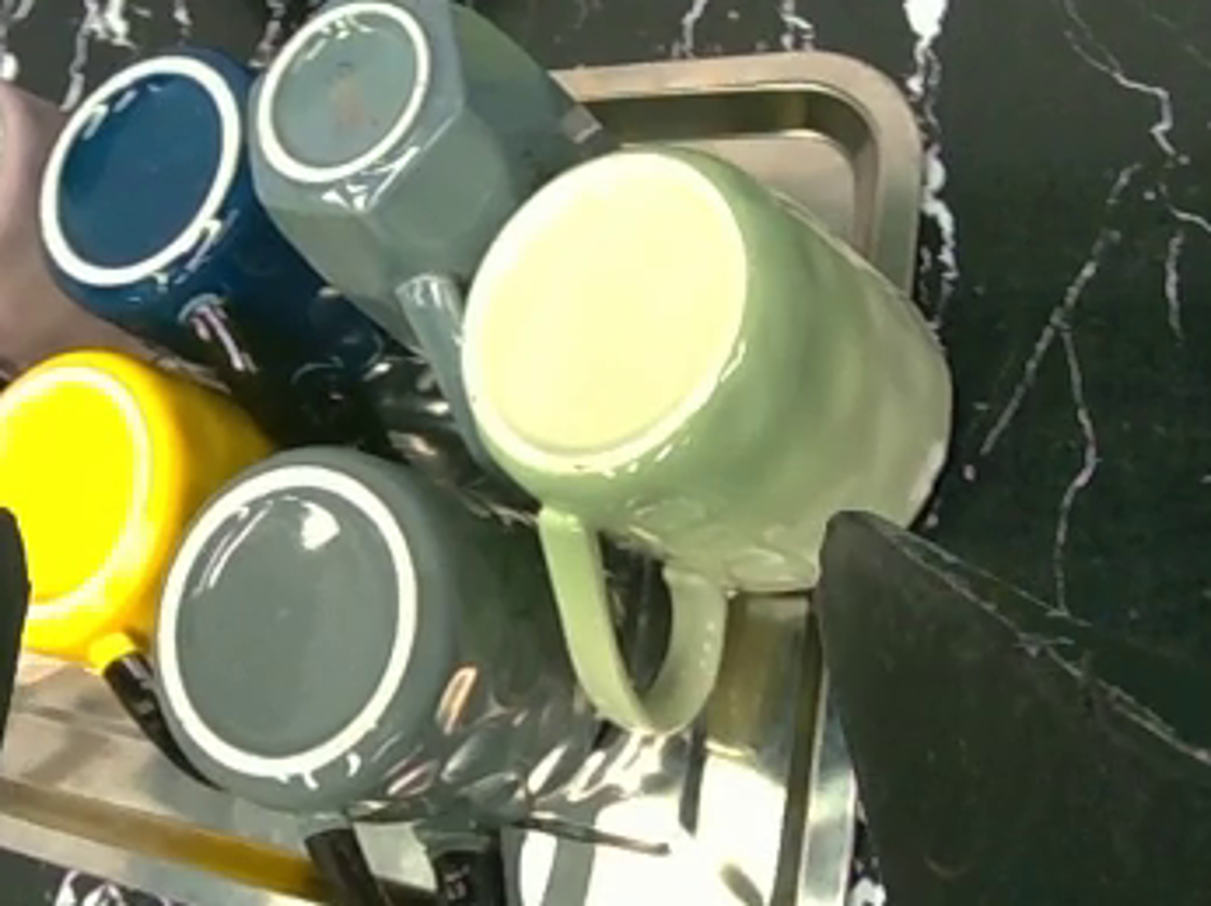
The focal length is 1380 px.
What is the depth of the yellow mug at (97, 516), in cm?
35.3
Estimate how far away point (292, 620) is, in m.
0.310
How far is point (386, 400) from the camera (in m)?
0.424
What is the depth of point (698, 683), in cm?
32.8
